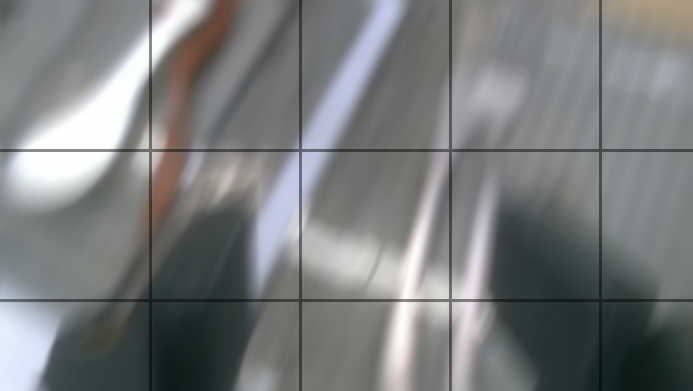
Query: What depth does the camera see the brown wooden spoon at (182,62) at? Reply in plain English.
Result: From where the picture was taken, the brown wooden spoon at (182,62) is about 262 mm away.
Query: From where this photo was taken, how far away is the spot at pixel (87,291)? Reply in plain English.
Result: From where the picture was taken, the spot at pixel (87,291) is about 240 mm away.
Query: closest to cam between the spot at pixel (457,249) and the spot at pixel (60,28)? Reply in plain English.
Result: In this photo, of the spot at pixel (457,249) and the spot at pixel (60,28), the one closer to the camera is the spot at pixel (457,249).
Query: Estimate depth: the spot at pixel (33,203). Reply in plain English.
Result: The scene depth at the spot at pixel (33,203) is 256 mm.
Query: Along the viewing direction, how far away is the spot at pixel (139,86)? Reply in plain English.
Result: From the lens, the spot at pixel (139,86) is about 257 mm away.
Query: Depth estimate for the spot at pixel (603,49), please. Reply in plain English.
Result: The camera sees the spot at pixel (603,49) at a depth of 265 mm.
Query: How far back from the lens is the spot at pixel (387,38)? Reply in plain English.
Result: From the lens, the spot at pixel (387,38) is about 275 mm away.
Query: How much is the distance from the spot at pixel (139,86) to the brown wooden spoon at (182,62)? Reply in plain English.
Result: As the crow flies, the spot at pixel (139,86) to the brown wooden spoon at (182,62) is 25 mm.
